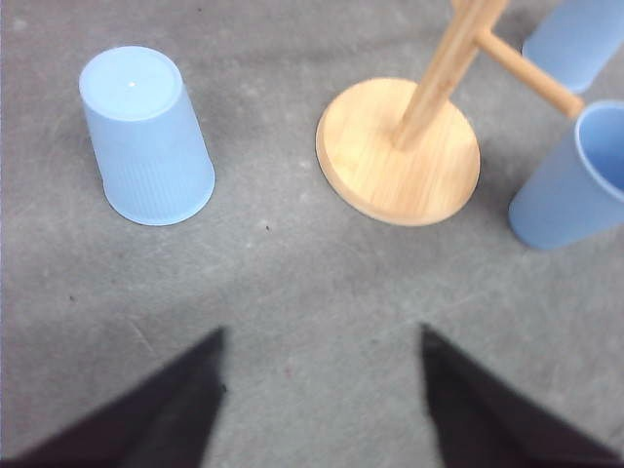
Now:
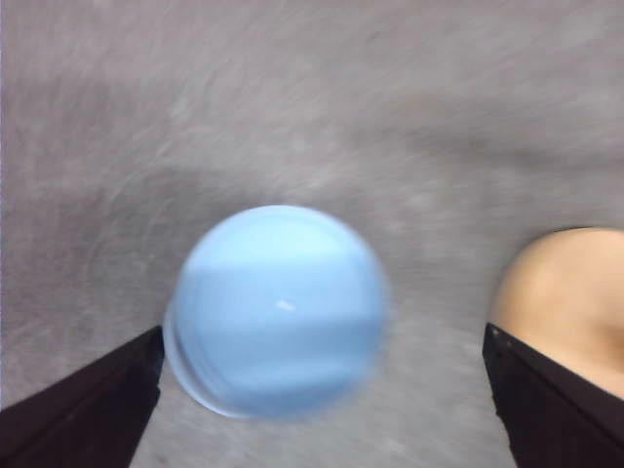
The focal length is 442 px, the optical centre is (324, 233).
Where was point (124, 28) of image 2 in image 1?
[35, 42]
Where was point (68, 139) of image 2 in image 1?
[16, 108]
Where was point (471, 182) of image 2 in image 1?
[283, 77]
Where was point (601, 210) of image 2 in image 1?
[373, 74]
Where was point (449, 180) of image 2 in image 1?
[269, 79]
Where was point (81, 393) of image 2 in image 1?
on the gripper
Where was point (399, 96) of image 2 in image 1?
[224, 39]
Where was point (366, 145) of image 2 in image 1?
[208, 71]
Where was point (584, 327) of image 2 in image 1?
[369, 133]
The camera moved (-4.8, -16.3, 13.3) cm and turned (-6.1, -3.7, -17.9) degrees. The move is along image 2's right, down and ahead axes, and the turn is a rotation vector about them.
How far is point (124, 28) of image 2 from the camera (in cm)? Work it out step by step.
Same point in image 1: (35, 42)
Lens distortion: small
Corrected for the turn = (35, 42) rotated by (6.1, 3.7, 17.9) degrees = (138, -88)
Parallax in y = -88 - 28 = -116 px
Pixels from centre = -88 - 233 = -321 px
Depth = (focal length × move down - pixels from centre × move ahead) / parallax = (442 × (-16.3) - (-321) × 13.3) / (-116) = (-7204.6 - (-4269.3)) / (-116) = -2935.3 / (-116) = 25.3 cm
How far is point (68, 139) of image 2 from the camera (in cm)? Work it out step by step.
Same point in image 1: (16, 108)
Lens distortion: small
Corrected for the turn = (16, 108) rotated by (6.1, 3.7, 17.9) degrees = (103, -24)
Parallax in y = -24 - 139 = -163 px
Pixels from centre = -24 - 233 = -257 px
Depth = (focal length × move down - pixels from centre × move ahead) / parallax = (442 × (-16.3) - (-257) × 13.3) / (-163) = (-7204.6 - (-3418.1)) / (-163) = -3786.5 / (-163) = 23.2 cm
